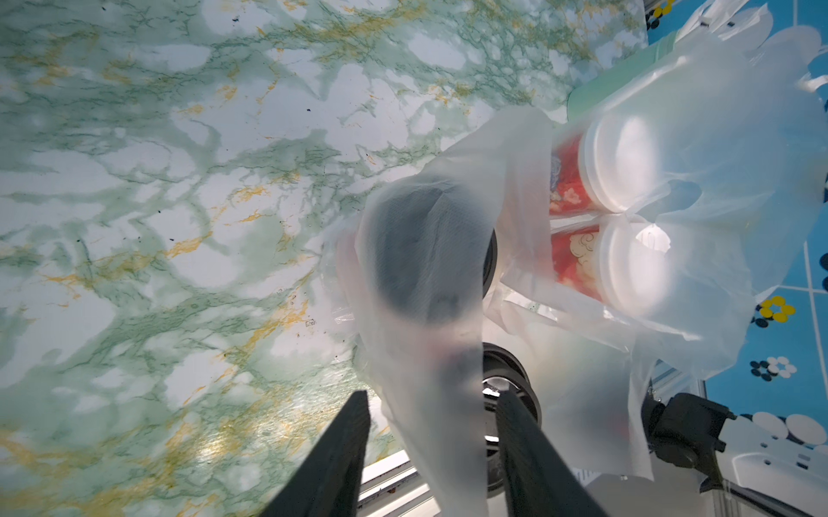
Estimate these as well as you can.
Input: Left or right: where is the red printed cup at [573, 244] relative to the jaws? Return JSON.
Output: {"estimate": "right"}
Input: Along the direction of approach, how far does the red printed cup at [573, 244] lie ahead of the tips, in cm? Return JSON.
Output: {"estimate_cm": 20.8}
